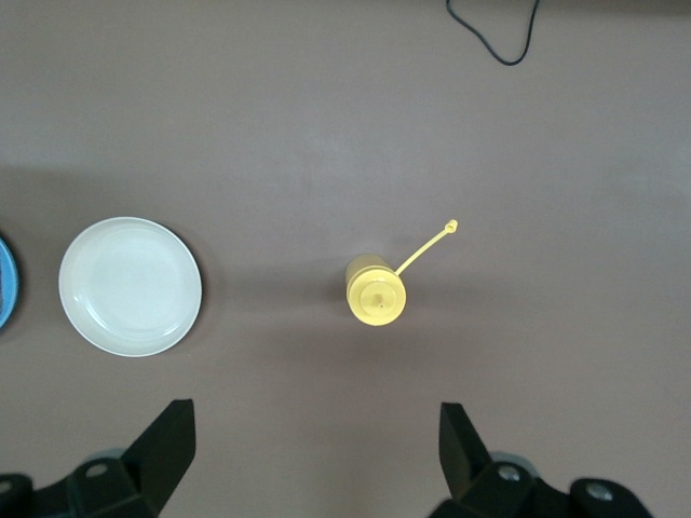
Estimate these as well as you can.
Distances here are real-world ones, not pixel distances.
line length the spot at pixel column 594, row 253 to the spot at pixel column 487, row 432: 31.2 cm
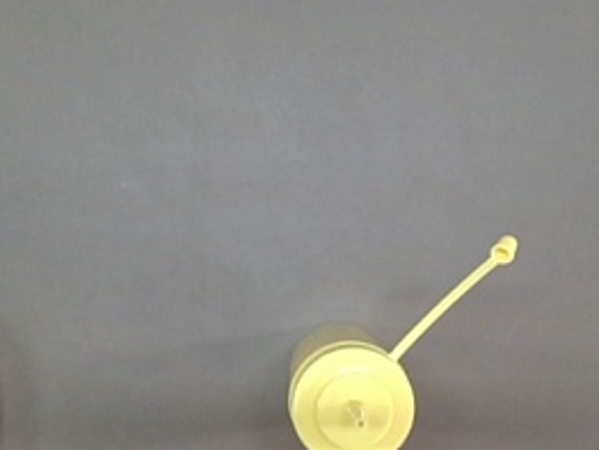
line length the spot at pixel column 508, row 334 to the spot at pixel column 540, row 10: 21.6 cm
